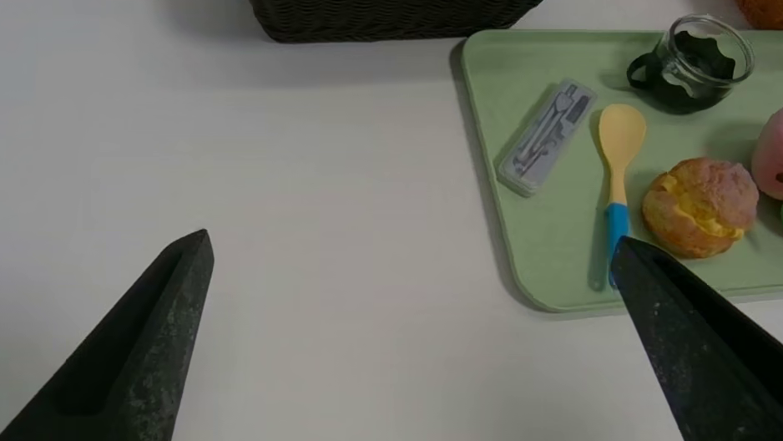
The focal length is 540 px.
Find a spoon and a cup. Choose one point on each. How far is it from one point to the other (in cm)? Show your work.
Spoon: pixel (623, 128), depth ≈ 46.0 cm
Cup: pixel (690, 71), depth ≈ 44.5 cm
Offset in the image plane ≈ 6.6 cm
Depth offset = 46.0 − 44.5 = 1.5 cm
Total distance = √(offset in the image plane² + depth offset²) = √(6.6² + 1.5²) = 6.8 cm
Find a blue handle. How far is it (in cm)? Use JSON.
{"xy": [616, 209], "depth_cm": 41.7}
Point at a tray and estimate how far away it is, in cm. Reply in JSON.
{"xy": [516, 61], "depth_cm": 48.7}
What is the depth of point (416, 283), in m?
0.391
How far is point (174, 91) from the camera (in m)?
0.433
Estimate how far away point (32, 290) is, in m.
0.357
